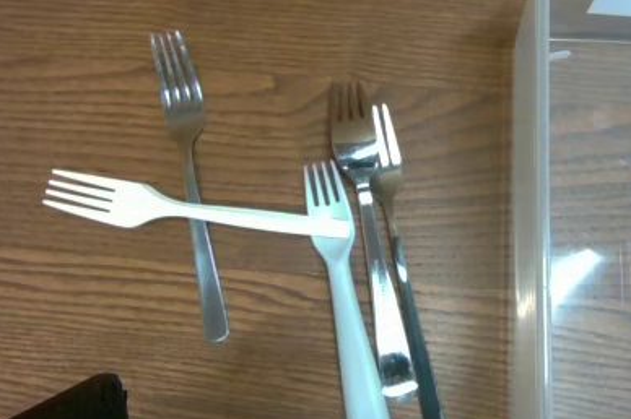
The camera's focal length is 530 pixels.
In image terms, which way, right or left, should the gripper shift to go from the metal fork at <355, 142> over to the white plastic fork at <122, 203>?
left
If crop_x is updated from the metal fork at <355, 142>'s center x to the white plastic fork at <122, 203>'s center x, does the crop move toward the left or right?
left
